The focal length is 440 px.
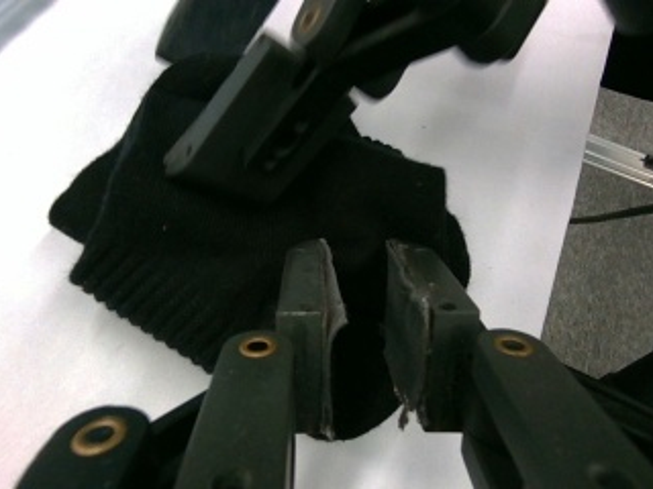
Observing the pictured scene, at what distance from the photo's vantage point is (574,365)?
0.834m

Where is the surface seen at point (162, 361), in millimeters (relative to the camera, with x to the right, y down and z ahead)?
(-46, 33, 123)

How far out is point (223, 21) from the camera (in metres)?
0.131

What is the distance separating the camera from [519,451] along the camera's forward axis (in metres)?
0.052

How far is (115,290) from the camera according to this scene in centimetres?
9.9

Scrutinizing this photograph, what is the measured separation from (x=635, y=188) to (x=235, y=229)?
1223mm

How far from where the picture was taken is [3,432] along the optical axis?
111 mm

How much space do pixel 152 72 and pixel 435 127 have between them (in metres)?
0.111

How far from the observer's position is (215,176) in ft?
0.328

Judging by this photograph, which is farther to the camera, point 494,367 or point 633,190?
point 633,190

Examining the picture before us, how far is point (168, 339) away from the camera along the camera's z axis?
0.312 feet

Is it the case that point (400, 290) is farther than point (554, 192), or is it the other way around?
point (554, 192)

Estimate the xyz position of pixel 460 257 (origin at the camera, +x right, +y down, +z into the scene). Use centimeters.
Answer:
(3.6, 0.4, 12.1)

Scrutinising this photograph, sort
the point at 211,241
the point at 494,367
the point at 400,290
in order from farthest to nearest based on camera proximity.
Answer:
the point at 211,241 → the point at 400,290 → the point at 494,367

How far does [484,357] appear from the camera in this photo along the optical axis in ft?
0.213

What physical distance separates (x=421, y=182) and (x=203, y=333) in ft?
0.197

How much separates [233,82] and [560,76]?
0.535 feet

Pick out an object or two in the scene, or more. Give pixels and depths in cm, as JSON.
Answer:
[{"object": "black sock", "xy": [227, 245], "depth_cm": 11.0}]
